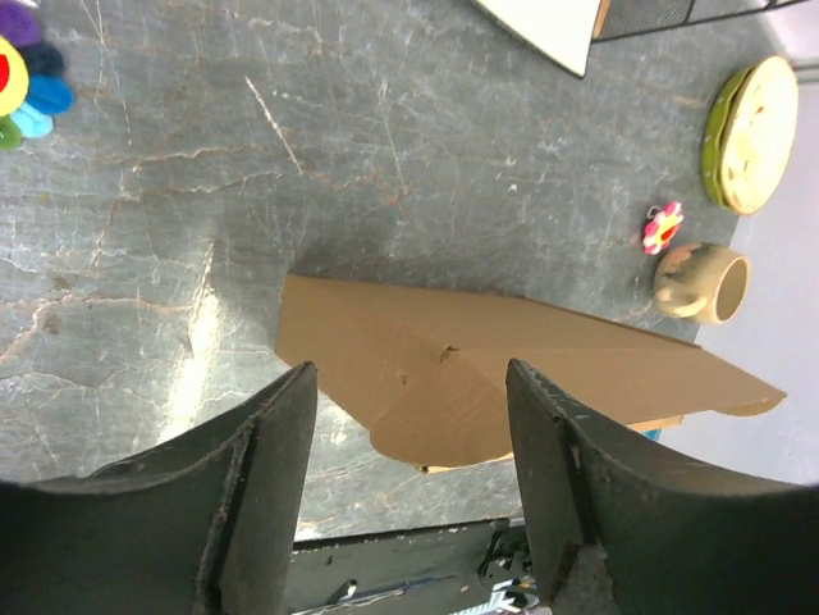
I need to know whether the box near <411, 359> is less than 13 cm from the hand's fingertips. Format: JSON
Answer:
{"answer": true}
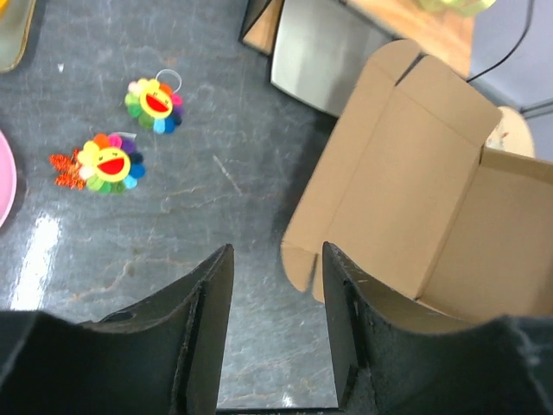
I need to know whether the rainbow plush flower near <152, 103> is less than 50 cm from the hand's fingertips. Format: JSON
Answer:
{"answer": true}
